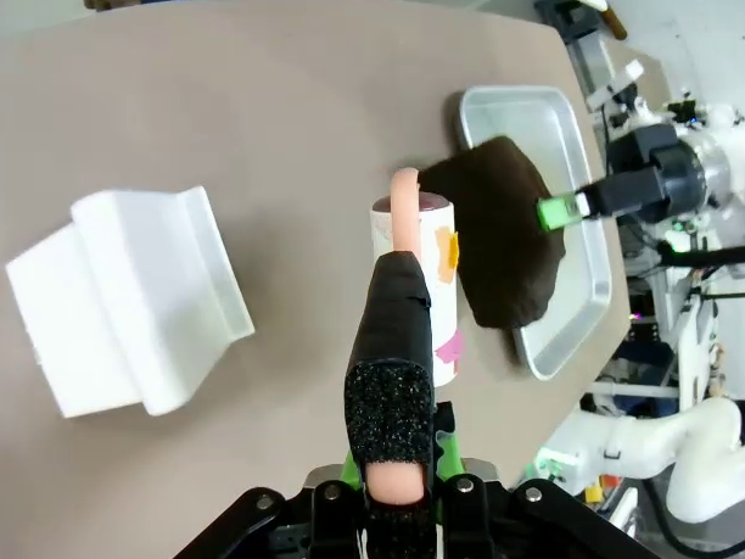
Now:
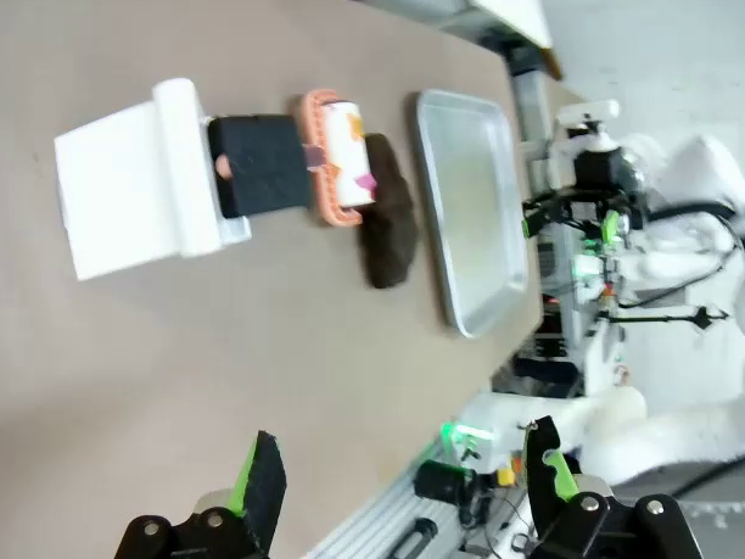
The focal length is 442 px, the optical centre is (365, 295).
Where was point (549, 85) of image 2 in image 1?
[612, 46]
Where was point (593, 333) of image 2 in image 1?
[687, 308]
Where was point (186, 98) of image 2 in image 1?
[109, 217]
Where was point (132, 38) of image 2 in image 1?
[74, 120]
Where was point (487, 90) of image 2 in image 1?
[545, 72]
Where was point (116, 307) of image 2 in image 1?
[109, 436]
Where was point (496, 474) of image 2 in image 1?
[583, 493]
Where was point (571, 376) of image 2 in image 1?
[666, 358]
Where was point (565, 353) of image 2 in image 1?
[659, 339]
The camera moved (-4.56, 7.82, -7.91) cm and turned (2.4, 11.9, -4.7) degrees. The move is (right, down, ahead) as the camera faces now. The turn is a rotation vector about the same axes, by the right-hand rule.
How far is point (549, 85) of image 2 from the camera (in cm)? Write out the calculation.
Match in image 1: (612, 46)
Lens distortion: too large to triangulate
Depth: about 185.4 cm
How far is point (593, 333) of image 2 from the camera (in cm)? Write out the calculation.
Match in image 1: (687, 308)
Lens distortion: too large to triangulate
Depth: about 203.0 cm
